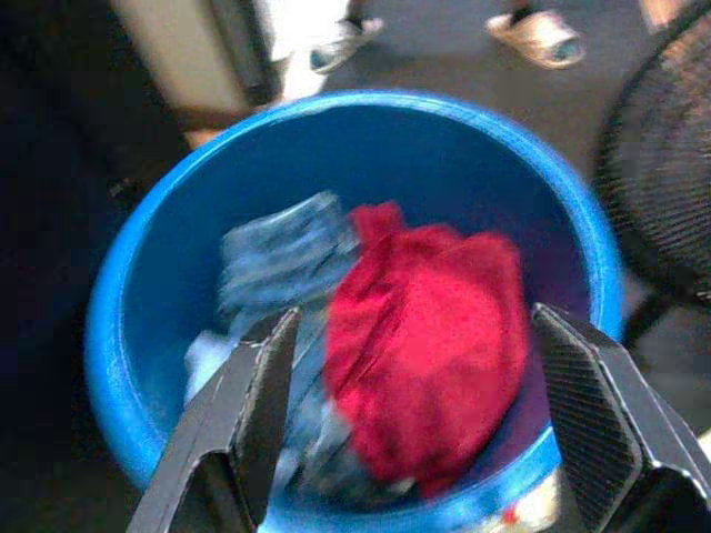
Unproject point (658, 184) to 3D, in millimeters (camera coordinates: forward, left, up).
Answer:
(389, -259, 71)

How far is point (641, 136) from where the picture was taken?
0.385 metres

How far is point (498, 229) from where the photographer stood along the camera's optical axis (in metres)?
0.356

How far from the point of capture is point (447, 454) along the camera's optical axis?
318 millimetres

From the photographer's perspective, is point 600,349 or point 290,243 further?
point 290,243

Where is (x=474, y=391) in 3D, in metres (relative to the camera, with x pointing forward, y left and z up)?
(0.327, -0.084, -0.090)

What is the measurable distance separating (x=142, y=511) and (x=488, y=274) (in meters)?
0.320

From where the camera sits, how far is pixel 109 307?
0.830 ft

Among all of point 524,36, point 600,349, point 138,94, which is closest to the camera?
point 600,349

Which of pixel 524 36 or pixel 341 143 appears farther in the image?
pixel 524 36

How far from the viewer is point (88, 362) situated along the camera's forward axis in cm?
23.5

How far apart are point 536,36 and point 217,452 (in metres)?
1.317

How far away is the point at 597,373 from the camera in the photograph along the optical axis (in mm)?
81

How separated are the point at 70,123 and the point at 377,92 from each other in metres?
0.209

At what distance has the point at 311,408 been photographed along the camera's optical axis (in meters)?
0.364

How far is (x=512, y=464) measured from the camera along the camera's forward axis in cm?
19.3

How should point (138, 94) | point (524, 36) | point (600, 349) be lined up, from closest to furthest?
point (600, 349) → point (138, 94) → point (524, 36)

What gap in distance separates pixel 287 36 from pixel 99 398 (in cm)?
115.7

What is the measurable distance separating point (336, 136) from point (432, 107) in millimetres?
80

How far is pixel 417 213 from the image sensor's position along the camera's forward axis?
414mm

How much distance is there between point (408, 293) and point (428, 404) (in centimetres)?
9.2

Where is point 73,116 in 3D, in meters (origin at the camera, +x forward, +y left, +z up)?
(0.265, 0.167, 0.089)
